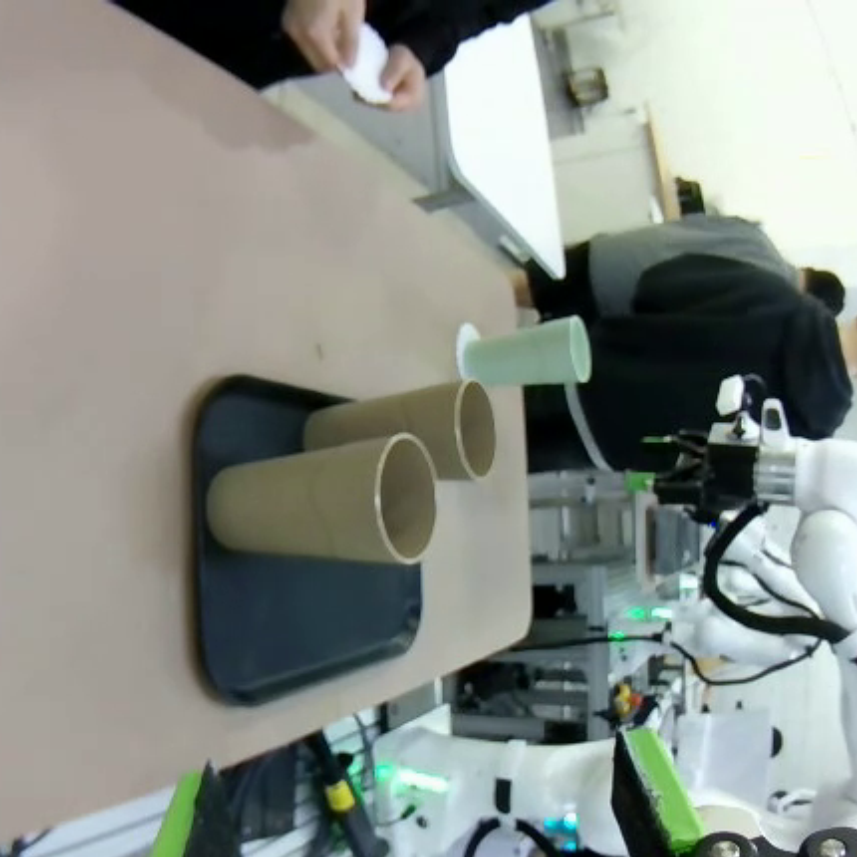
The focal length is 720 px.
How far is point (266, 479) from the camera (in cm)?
50.9
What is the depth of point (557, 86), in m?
4.35
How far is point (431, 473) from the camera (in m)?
0.51
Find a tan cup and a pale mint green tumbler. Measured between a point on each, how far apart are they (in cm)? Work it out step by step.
Tan cup: at (351, 503), depth ~ 45.7 cm
Pale mint green tumbler: at (551, 353), depth ~ 89.7 cm
Offset across the image ~ 29.6 cm
Depth offset = 89.7 - 45.7 = 44.0 cm
Distance = sqrt(offset across the image**2 + depth offset**2) = sqrt(29.6**2 + 44.0**2) = 53.0 cm
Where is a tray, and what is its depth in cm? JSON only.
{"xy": [285, 622], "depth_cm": 61.0}
